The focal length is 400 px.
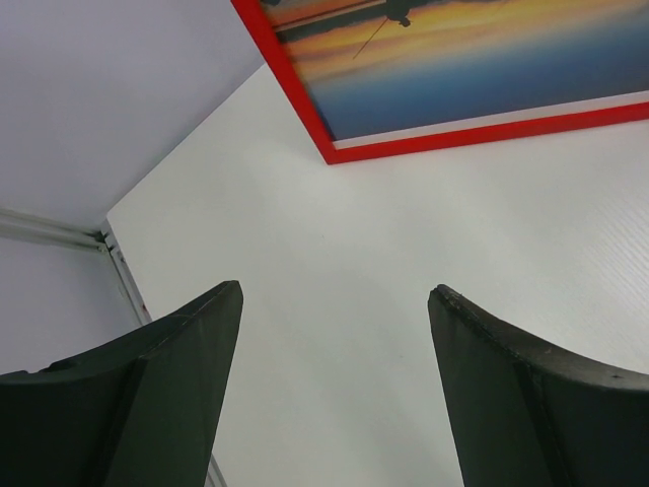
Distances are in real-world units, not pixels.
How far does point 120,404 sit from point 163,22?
57.8 cm

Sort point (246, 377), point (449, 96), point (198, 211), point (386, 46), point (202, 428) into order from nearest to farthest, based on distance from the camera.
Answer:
point (202, 428) < point (386, 46) < point (449, 96) < point (246, 377) < point (198, 211)

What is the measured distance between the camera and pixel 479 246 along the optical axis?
18.13 inches

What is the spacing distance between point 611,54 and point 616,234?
0.178 meters

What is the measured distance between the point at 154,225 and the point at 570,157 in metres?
0.604

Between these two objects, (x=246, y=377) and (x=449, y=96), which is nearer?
(x=449, y=96)

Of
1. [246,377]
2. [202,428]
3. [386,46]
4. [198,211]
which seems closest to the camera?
[202,428]

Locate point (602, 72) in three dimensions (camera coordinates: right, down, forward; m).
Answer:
(0.265, -0.166, 0.379)

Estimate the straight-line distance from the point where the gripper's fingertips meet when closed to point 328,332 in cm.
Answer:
37.3

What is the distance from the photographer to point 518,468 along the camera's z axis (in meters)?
0.077

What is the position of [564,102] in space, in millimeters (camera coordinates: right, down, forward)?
(249, -150, 416)

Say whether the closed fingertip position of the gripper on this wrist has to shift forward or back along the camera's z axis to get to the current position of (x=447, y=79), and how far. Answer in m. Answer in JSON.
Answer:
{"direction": "forward", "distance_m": 0.253}

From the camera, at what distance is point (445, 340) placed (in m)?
0.127

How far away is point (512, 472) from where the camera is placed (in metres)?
0.080

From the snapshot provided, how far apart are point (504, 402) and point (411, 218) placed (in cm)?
42.4

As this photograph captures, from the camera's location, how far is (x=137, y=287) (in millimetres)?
648

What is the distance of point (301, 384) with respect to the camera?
0.511 m

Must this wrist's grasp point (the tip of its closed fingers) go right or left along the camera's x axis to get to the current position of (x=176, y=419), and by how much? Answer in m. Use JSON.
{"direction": "left", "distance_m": 0.037}

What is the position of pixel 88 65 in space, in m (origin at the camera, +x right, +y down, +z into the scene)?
(-0.311, -0.230, 0.505)

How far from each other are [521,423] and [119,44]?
0.604 m

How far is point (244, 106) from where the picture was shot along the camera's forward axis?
63.0 cm

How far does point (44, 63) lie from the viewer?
475 millimetres

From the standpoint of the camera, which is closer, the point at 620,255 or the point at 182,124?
the point at 620,255

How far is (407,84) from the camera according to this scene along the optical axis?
41.4cm

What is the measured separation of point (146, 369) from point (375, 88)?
1.324 ft

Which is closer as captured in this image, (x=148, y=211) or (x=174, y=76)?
(x=174, y=76)

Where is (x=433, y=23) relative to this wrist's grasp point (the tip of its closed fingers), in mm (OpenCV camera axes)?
(92, -216, 202)
